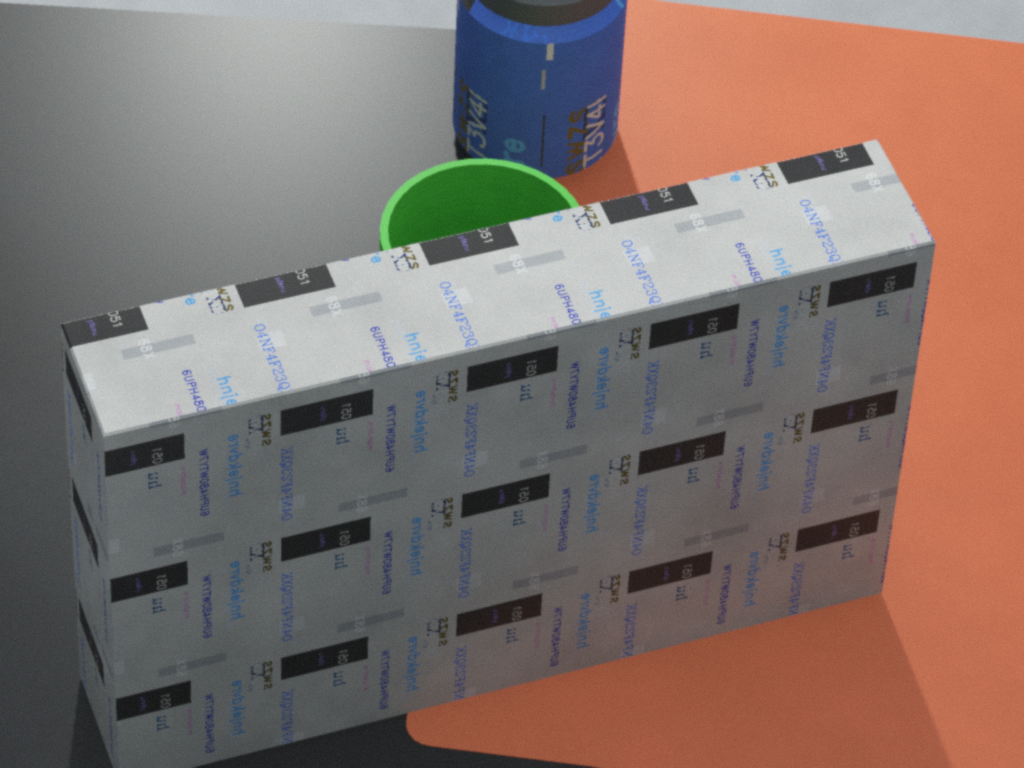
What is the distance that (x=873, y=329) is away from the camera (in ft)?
5.238

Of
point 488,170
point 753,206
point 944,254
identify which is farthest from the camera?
point 944,254

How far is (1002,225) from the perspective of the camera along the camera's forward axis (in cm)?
185.2

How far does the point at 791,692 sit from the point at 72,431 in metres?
0.302

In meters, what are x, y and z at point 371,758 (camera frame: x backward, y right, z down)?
(-1.656, -0.052, 0.138)

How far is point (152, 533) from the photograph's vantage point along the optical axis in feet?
5.064

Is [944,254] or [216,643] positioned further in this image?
[944,254]

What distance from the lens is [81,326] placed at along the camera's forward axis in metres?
1.531

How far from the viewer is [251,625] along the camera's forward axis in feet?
5.247

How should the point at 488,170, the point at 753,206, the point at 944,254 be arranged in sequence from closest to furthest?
the point at 753,206, the point at 488,170, the point at 944,254

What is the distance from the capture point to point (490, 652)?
165.9 centimetres

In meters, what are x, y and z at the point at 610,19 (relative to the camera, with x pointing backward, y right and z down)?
(-1.804, 0.040, -0.146)

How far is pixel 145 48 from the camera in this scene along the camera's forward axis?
6.246ft

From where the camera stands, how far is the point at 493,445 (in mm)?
1572

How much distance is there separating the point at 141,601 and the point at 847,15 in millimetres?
1329

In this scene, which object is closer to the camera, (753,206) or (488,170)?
(753,206)

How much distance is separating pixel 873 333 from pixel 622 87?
0.329 metres

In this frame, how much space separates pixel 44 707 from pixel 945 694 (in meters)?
0.337

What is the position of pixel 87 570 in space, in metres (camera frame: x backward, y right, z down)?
(-1.599, -0.151, 0.066)

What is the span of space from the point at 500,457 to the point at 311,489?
0.230ft

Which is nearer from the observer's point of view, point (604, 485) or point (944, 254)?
point (604, 485)

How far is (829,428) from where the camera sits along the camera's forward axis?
1630mm

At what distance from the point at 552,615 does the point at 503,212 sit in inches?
6.77
